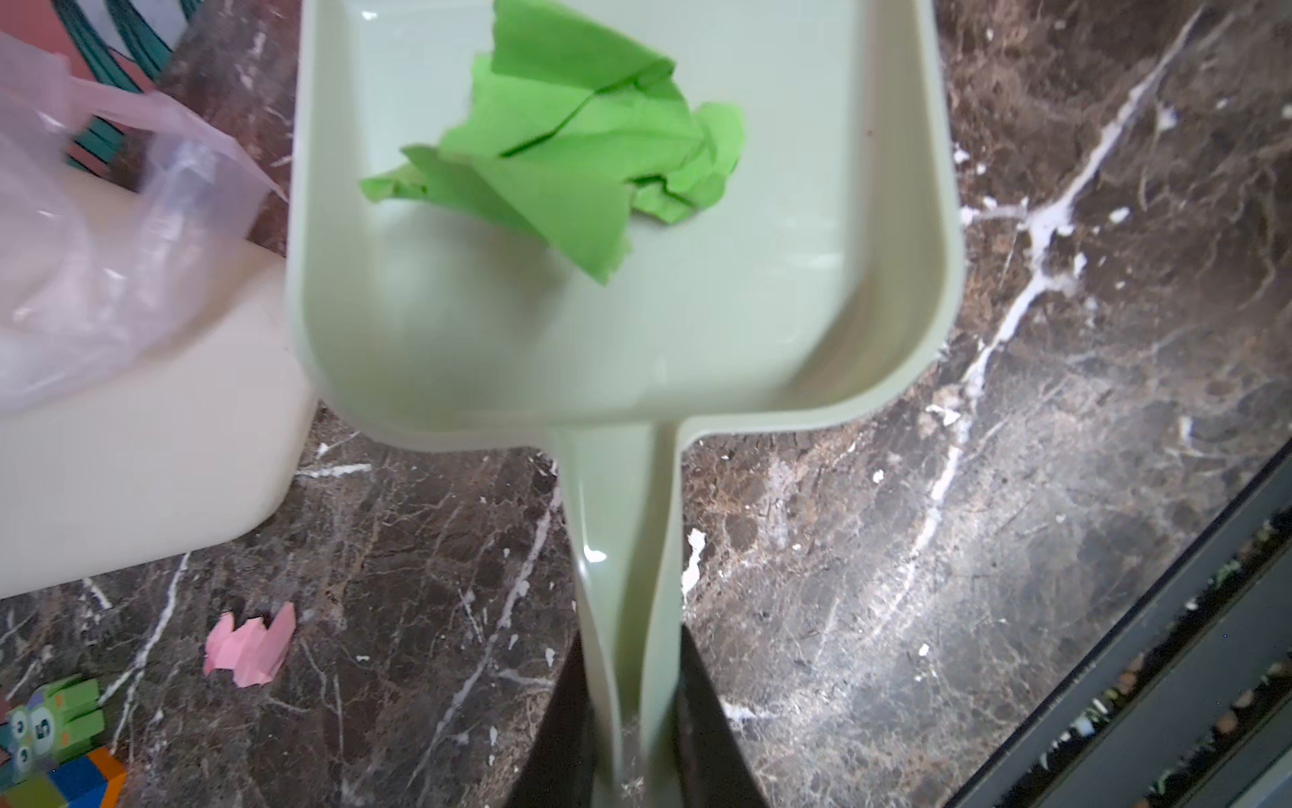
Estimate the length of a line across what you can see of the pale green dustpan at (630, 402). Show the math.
Actual size ≈ 9.3 cm
Endpoints: (328, 402), (883, 402)
Apparent size = 883 − 328 = 555 px
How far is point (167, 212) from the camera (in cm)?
18.1
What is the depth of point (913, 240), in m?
0.085
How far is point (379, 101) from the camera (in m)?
0.108
